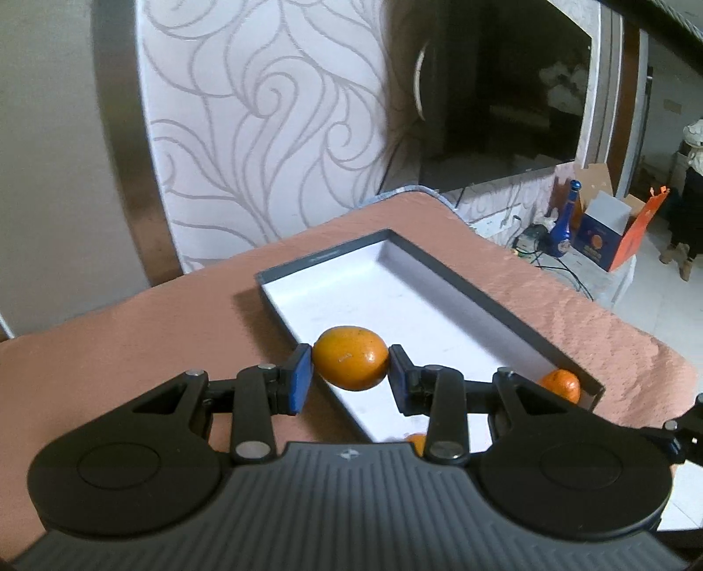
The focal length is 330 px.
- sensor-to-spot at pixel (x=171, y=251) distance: 41 cm
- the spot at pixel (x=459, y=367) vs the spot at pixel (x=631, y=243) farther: the spot at pixel (x=631, y=243)
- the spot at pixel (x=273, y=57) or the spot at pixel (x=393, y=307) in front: the spot at pixel (x=393, y=307)
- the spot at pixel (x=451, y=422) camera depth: 7 cm
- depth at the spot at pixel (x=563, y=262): 108 cm
